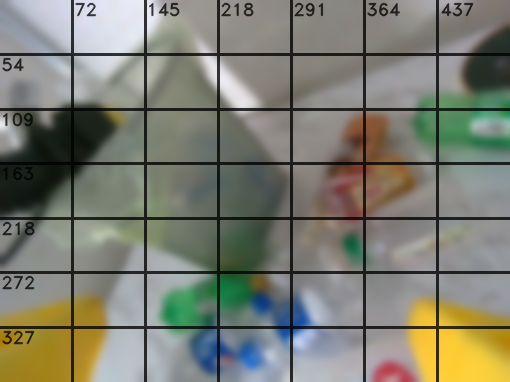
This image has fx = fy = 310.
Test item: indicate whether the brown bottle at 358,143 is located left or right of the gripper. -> right
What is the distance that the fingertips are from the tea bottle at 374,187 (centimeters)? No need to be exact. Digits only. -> 29
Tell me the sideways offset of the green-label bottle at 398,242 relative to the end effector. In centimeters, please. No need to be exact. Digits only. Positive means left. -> -14
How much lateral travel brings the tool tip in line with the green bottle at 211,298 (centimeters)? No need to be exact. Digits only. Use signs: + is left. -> 6
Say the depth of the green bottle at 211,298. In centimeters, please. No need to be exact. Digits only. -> 43
